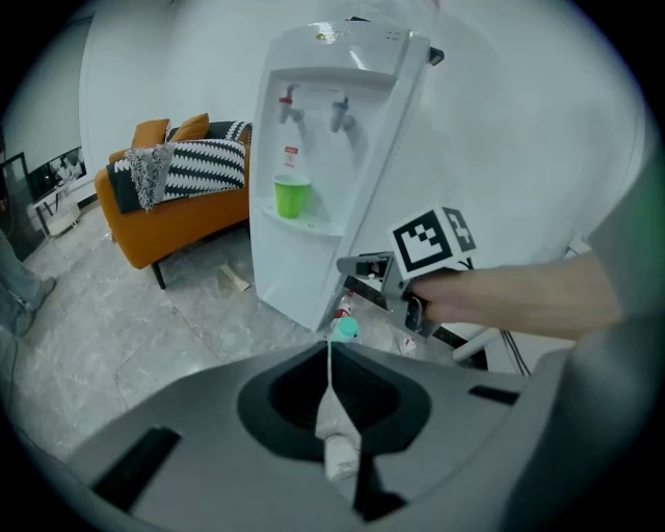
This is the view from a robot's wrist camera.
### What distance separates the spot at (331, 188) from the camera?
Approximately 30.1cm.

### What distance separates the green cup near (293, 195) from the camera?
Approximately 27.9cm.

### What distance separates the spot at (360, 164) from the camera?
Approximately 25.3cm.

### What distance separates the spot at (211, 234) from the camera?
Approximately 87.2cm.

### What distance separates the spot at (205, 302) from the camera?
Approximately 55.8cm.

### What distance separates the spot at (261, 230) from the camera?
Approximately 41.5cm.

